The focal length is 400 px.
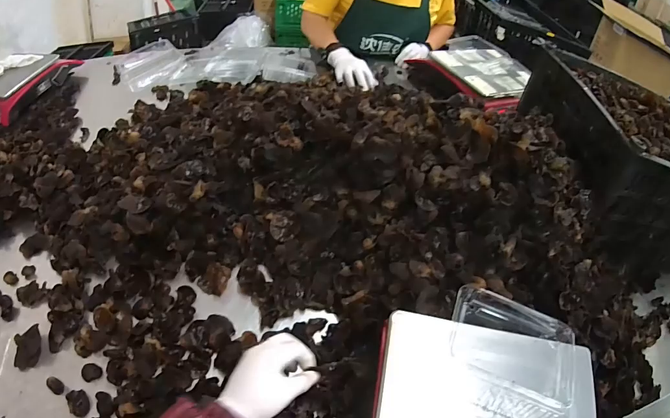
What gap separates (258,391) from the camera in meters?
0.356

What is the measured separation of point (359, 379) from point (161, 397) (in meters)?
0.255

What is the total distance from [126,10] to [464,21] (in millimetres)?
1935

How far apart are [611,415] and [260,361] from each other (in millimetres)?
550

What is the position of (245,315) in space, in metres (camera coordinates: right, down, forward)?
(-0.128, 0.151, 0.546)

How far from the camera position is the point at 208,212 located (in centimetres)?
59.9

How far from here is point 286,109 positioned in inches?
25.98

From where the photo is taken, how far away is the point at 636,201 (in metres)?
0.577

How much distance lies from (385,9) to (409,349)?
992mm

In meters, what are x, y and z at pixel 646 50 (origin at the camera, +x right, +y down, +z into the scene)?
(1.823, -1.040, 1.678)

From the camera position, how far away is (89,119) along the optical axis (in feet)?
2.852

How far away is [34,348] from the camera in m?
0.437

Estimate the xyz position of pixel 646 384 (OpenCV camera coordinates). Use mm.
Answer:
(590, 288, 516)

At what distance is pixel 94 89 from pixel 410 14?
953 millimetres

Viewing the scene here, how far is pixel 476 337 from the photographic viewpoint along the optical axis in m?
0.455

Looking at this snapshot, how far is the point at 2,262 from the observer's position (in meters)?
0.567

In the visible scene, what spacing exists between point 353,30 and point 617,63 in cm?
186.6

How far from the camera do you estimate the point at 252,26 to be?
244.5cm
